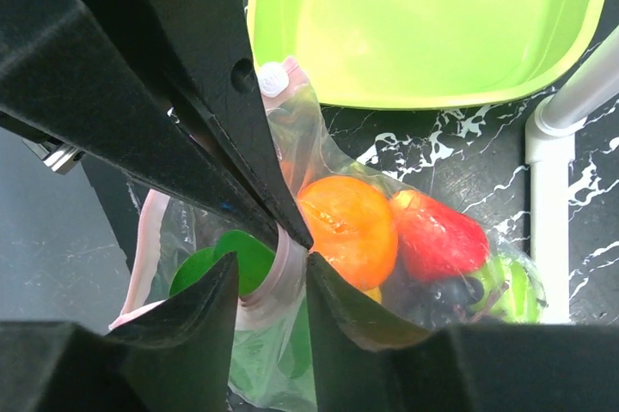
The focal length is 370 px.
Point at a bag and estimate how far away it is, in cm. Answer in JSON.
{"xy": [436, 268], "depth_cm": 25.5}
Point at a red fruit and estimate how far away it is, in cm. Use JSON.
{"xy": [444, 244], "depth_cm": 25.6}
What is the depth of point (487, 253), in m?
0.26
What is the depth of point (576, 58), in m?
0.25
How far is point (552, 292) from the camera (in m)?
0.29
